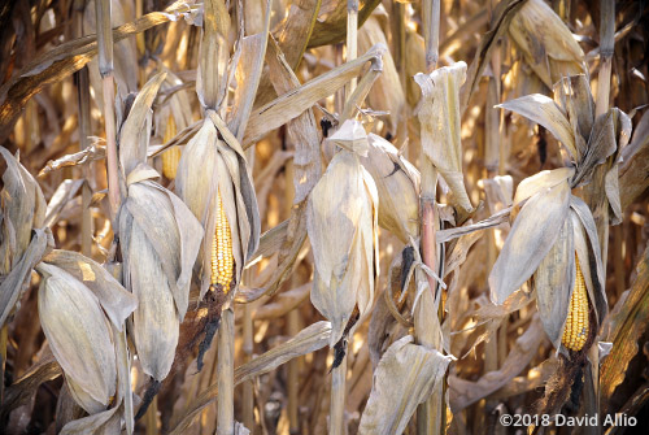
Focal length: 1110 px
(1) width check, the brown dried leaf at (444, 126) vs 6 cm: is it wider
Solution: nope
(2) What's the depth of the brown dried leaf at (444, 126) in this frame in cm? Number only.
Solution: 121.7
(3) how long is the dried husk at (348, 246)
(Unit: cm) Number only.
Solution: 23.7
